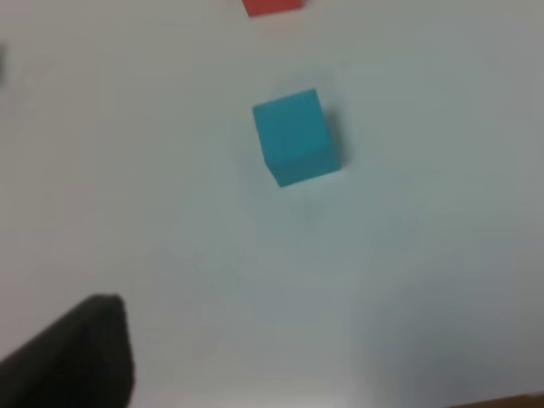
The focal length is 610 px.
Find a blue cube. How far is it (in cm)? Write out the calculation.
Pixel: (294, 136)
Endpoints: (282, 98), (309, 178)
Apparent span = √((309 − 282)² + (178 − 98)²) = 84 px
True span ≈ 5.1 cm
Depth = focal length × true span ÷ apparent span = 610 × 5.1 ÷ 84 = 37.0 cm
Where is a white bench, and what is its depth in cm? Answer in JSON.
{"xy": [483, 77], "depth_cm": 38.8}
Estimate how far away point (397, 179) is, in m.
0.367
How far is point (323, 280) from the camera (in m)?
0.347
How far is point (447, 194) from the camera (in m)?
0.358
